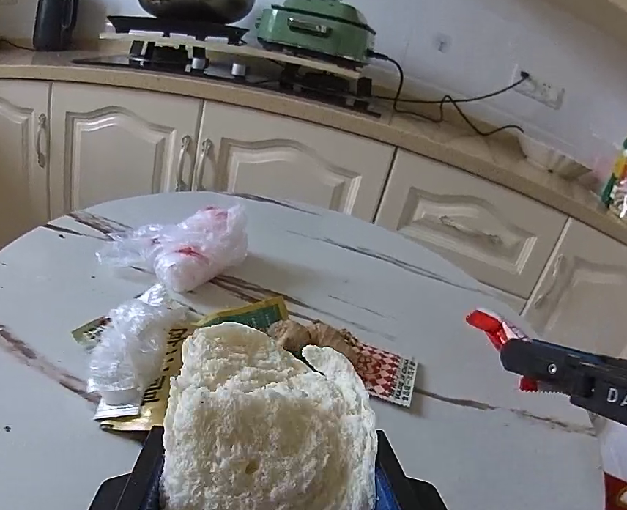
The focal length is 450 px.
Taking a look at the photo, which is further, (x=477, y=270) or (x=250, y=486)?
(x=477, y=270)

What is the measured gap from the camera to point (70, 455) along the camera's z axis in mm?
261

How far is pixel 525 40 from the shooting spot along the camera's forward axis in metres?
1.356

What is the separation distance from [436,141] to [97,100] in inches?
31.58

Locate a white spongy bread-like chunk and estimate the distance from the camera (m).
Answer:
(264, 464), 0.092 m

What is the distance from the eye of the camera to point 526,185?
97.6 centimetres

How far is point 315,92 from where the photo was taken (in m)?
1.177

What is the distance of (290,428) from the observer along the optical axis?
0.098m

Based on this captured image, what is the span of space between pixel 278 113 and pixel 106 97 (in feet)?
1.396

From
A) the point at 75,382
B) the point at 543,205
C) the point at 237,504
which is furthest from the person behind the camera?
the point at 543,205

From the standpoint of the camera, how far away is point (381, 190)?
104.0 cm

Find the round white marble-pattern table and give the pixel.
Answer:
[8, 442]

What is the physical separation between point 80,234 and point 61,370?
0.231m

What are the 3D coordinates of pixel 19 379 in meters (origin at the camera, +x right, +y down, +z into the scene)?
(-0.222, 0.088, 0.301)

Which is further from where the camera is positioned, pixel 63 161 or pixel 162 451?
pixel 63 161

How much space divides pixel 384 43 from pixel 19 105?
43.84 inches

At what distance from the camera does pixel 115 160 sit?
1104 millimetres

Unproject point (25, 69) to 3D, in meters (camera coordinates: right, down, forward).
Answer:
(-0.738, -0.527, 1.025)

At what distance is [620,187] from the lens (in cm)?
108.0
